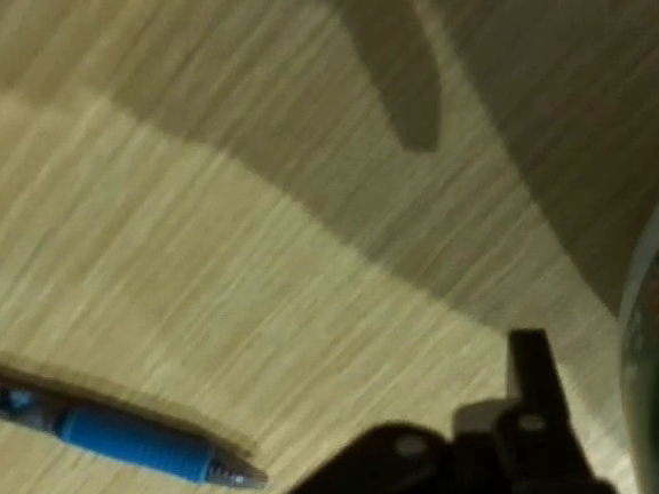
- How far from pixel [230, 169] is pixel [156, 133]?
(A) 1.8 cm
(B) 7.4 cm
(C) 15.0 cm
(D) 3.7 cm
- (A) 1.8 cm
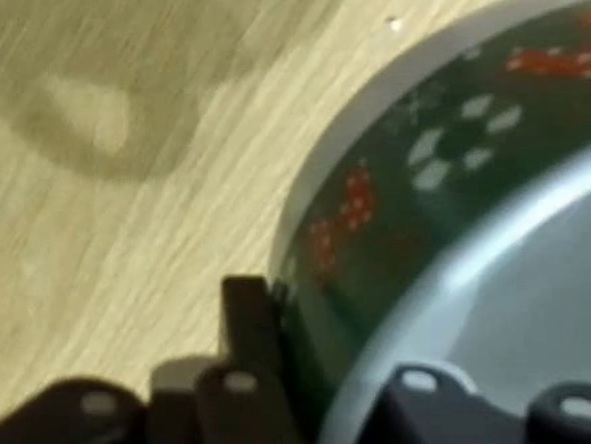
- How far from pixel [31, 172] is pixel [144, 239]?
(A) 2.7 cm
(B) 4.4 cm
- (B) 4.4 cm
